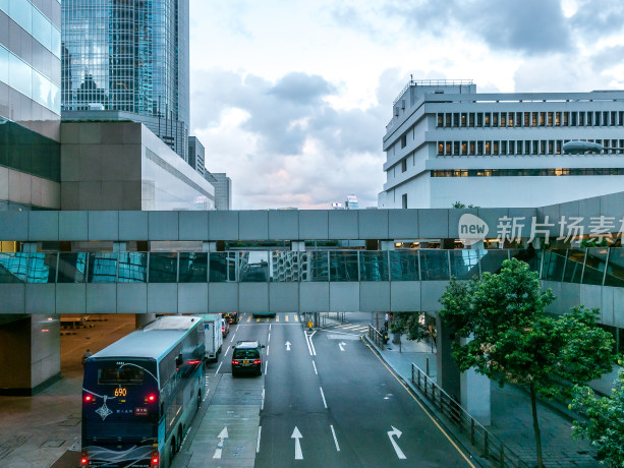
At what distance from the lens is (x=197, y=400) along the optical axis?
21.9 m

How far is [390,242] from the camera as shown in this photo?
22216 millimetres

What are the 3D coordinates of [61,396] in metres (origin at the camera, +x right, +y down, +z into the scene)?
(-12.74, 8.27, 23.73)

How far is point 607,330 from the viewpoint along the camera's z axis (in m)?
19.7

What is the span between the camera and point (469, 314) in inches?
678

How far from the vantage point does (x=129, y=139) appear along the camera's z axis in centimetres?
2732

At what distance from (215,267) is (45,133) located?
1295 cm

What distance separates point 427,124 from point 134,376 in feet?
208

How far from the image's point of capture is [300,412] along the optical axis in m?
22.3

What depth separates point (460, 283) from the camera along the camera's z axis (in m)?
19.3

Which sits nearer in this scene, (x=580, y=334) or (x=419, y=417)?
(x=580, y=334)

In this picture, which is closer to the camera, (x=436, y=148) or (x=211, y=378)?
(x=211, y=378)

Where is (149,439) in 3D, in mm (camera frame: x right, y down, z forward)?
(-4721, 5938, 13699)

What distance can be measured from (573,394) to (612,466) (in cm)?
319

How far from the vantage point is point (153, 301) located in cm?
2021

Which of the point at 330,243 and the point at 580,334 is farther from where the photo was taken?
the point at 330,243

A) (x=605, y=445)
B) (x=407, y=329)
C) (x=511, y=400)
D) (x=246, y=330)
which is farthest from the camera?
(x=246, y=330)

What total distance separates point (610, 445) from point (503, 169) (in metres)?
65.3

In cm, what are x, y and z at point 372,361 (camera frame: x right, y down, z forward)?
(407, 877, 3357)

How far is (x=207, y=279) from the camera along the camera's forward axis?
20460mm

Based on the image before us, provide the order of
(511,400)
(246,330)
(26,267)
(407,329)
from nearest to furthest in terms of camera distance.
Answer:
(26,267), (511,400), (407,329), (246,330)

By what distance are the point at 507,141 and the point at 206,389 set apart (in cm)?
6014

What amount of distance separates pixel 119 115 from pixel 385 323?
152 ft
